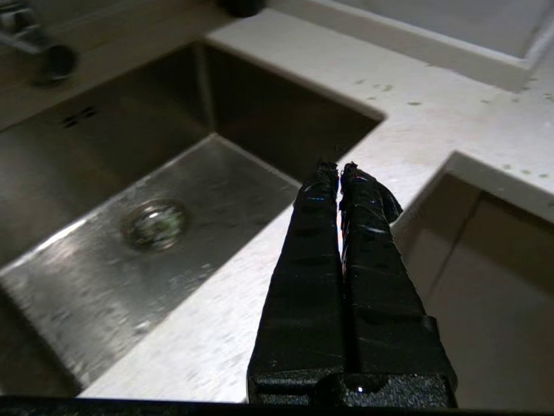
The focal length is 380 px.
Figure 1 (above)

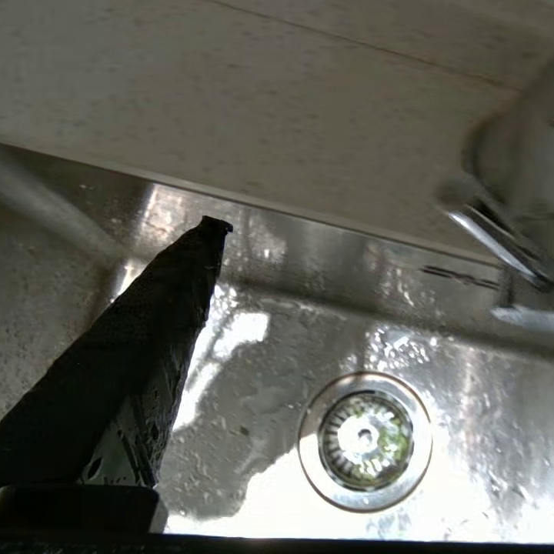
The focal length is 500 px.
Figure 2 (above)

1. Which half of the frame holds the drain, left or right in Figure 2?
Right
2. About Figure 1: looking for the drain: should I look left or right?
Left
